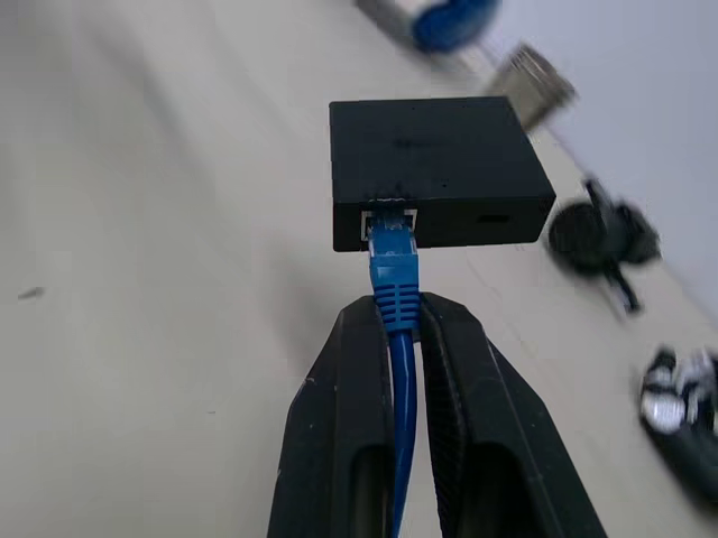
is point (x=107, y=520) more distant from the lens than point (x=660, y=387)
Return JSON.

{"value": false}

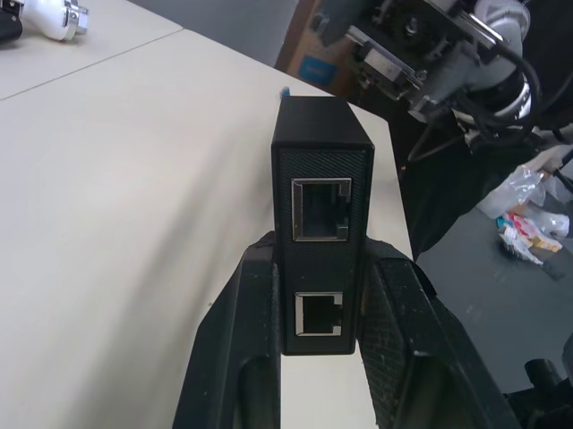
is point (x=98, y=339) more distant from the lens than point (x=156, y=260)
Return JSON.

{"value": false}

